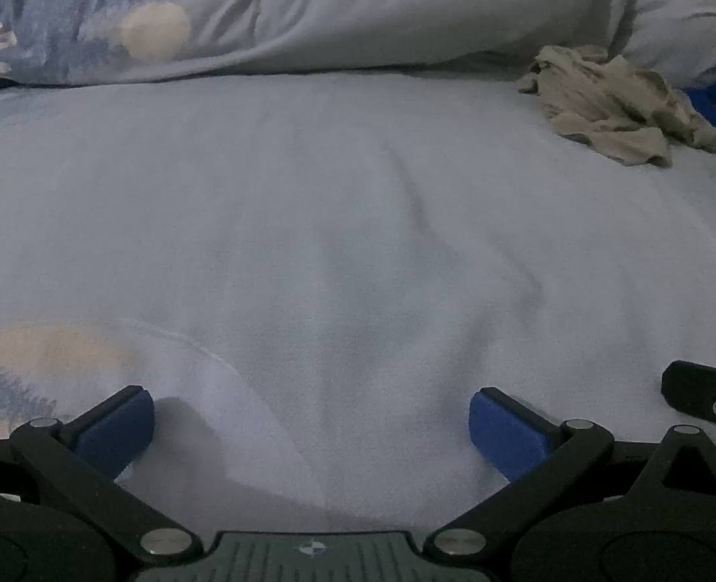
what's the real distance the spot at pixel column 452, row 52 to the spot at pixel column 649, row 418
Answer in cm. Roughly is fine. Use a full sentence. Answer: Going straight from the spot at pixel column 452, row 52 to the spot at pixel column 649, row 418 covers 51 cm.
what's the real distance the spot at pixel column 93, row 377 to the spot at pixel column 537, row 480
Answer in cm. Roughly is fine. Use a full sentence. Answer: Going straight from the spot at pixel column 93, row 377 to the spot at pixel column 537, row 480 covers 13 cm.
what's the real distance the spot at pixel column 258, row 247 to the spot at pixel column 323, row 508
Answer in cm. Roughly is fine. Use a full sentence. Answer: Going straight from the spot at pixel column 258, row 247 to the spot at pixel column 323, row 508 covers 12 cm.
